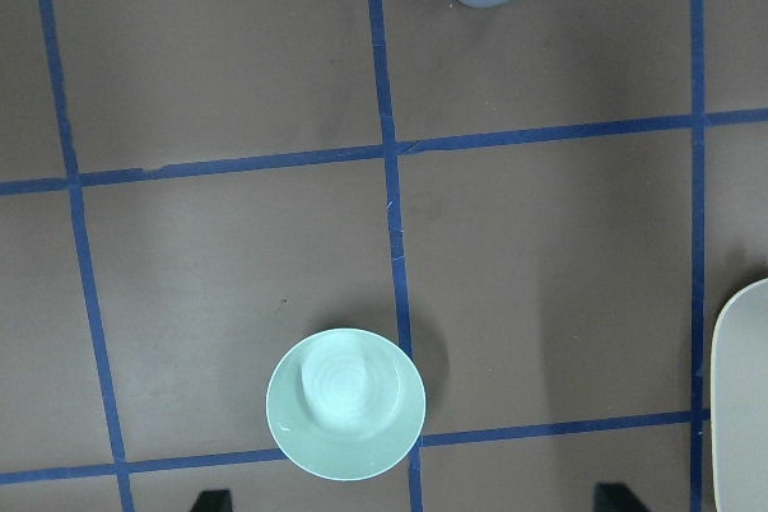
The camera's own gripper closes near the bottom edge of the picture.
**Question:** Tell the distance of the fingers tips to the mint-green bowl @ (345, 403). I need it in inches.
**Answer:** 12.8 inches

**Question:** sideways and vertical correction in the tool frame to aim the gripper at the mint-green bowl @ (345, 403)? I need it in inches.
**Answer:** left by 1.1 inches and down by 2.9 inches

